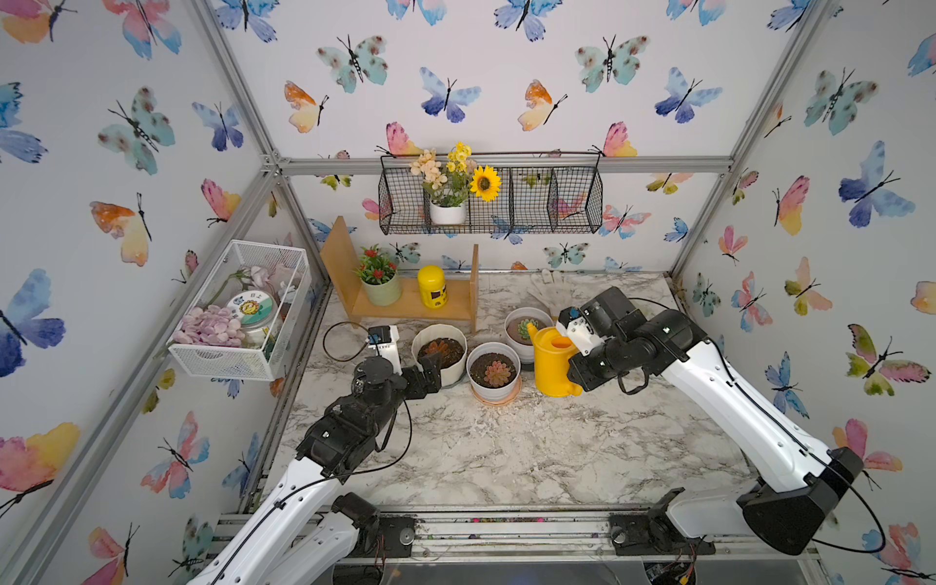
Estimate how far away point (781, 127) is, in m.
0.830
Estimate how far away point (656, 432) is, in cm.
89.7
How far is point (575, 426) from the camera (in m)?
0.907
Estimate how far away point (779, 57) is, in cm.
77.9
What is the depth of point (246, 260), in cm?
78.8
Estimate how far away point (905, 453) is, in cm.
60.1
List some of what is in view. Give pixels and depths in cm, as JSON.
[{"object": "green pot red flowers", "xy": [381, 284], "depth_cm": 97.1}, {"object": "wooden desktop shelf", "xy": [343, 265], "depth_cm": 98.4}, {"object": "pink artificial flower bunch", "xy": [204, 325], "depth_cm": 59.5}, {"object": "yellow plastic bottle", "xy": [432, 283], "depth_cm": 97.7}, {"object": "white pot artificial flowers", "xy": [448, 184], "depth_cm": 87.8}]
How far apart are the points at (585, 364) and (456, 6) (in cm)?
73.8
